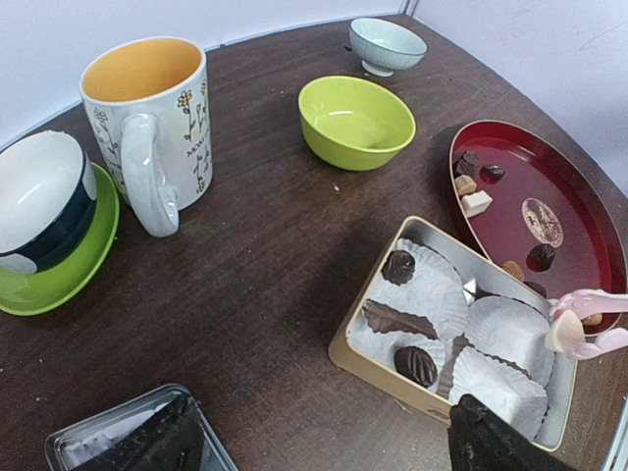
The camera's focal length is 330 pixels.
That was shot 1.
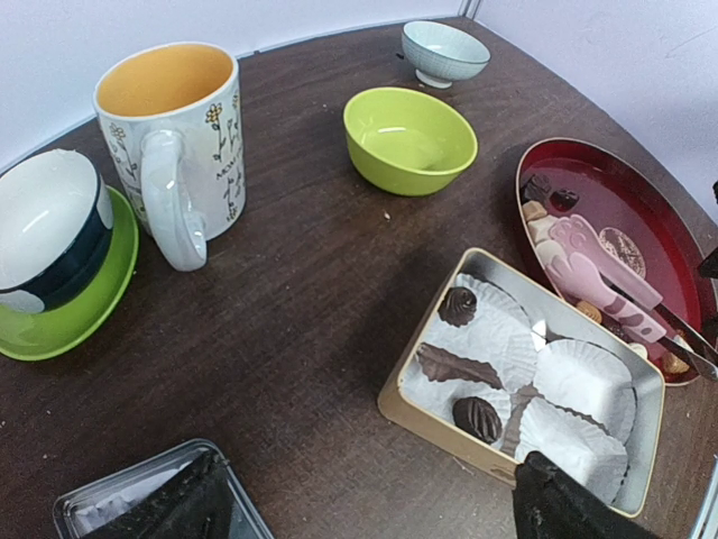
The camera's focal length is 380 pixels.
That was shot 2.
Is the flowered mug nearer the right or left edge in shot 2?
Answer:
left
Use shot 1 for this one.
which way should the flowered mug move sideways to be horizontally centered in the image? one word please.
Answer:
right
